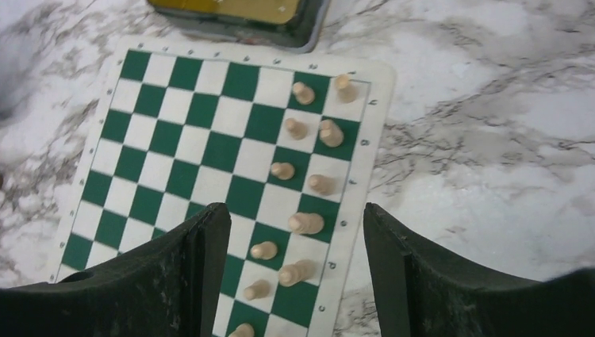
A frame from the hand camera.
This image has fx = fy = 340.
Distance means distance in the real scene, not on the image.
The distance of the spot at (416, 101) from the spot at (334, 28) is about 4 inches.
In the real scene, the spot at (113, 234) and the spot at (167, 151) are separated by 4 inches, point to point.
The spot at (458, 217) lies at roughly 11 inches from the camera.
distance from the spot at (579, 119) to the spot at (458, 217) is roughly 5 inches
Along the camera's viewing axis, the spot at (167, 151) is 15 inches out.
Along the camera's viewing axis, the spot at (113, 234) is 15 inches out.
